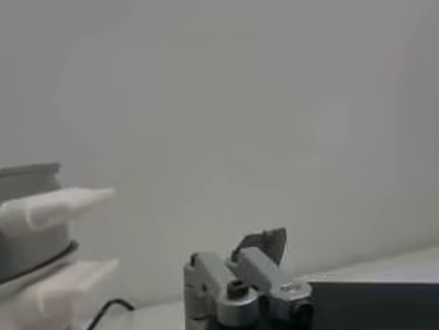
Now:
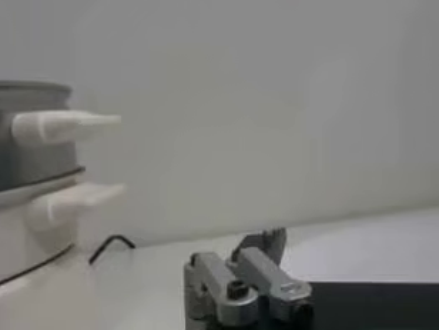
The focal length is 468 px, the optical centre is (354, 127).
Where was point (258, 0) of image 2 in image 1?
[248, 50]
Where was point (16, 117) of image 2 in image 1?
[1, 208]
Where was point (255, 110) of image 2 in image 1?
[251, 160]
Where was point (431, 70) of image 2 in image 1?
[425, 108]
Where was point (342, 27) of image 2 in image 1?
[334, 71]
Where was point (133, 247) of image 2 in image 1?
[132, 310]
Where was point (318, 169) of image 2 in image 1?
[318, 215]
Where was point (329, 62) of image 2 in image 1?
[323, 106]
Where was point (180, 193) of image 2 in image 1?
[179, 250]
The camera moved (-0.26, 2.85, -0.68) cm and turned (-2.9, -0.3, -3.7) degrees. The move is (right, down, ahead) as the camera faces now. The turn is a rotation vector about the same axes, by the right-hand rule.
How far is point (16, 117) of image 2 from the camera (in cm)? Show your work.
Match in image 1: (1, 208)
Lens distortion: too large to triangulate
Estimated depth ≈ 31.4 cm
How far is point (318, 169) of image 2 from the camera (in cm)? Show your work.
Match in image 1: (318, 215)
Lens distortion: small
Without the rotation = (318, 215) rotated by (2.9, 0.3, 3.7) degrees = (316, 188)
Parallax in y = 188 − 169 = 19 px
Pixels from centre = 188 − 127 = 61 px
Depth = (focal length × move down − pixels from centre × move ahead) / parallax = (468 × 2.85 − 61 × (-0.68)) / 19 = (1333.8 − (-41.48)) / 19 = 1375.28 / 19 = 72.4 cm
